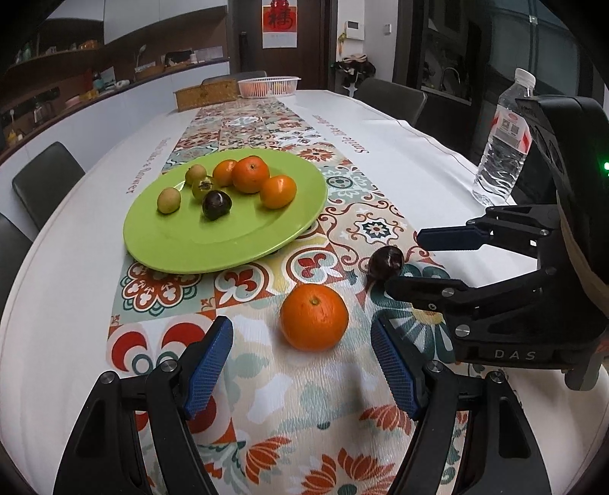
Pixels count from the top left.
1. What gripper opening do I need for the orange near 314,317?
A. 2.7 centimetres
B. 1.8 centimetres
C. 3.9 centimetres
C.
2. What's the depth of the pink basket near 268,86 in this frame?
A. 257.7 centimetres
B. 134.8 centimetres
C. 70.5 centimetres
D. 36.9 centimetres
C.
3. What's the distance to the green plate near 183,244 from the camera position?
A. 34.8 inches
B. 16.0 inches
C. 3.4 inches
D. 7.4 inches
D.
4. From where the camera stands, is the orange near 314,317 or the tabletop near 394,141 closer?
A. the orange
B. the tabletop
A.
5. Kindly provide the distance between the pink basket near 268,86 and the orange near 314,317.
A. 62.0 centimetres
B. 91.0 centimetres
B.
